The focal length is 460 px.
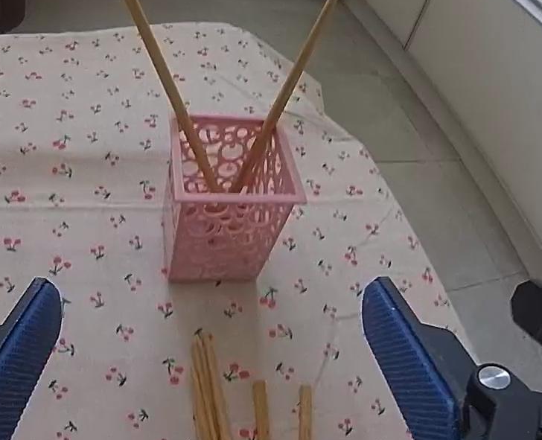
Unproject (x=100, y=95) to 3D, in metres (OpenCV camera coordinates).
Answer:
(-0.164, -0.120, 0.413)

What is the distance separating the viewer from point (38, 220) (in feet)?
1.055

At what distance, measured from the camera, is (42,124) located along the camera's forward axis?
368 millimetres

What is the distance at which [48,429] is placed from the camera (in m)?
0.237

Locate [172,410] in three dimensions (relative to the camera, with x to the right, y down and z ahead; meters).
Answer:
(-0.059, 0.123, 0.271)

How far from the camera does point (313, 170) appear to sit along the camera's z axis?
1.428ft

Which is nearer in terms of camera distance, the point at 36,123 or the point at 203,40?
the point at 36,123

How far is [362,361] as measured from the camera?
327 millimetres

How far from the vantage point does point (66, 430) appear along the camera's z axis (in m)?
0.241

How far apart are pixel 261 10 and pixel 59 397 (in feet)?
3.741

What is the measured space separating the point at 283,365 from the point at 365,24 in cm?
117.6

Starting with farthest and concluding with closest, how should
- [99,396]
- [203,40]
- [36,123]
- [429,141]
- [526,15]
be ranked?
[429,141] > [526,15] > [203,40] > [36,123] > [99,396]

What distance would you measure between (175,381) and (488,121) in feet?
2.634

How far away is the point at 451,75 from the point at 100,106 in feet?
2.591

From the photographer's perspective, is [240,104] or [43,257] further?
[240,104]

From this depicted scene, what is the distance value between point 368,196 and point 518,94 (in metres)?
0.531

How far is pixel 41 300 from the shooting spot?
0.095 meters

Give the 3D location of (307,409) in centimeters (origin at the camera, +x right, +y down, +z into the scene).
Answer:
(2.7, 12.7, 29.0)

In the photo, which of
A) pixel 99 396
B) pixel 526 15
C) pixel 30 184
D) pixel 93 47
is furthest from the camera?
pixel 526 15

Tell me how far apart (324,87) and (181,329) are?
809 millimetres

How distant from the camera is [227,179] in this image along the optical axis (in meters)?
0.326

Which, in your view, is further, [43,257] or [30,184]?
[30,184]

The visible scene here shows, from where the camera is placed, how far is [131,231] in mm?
342
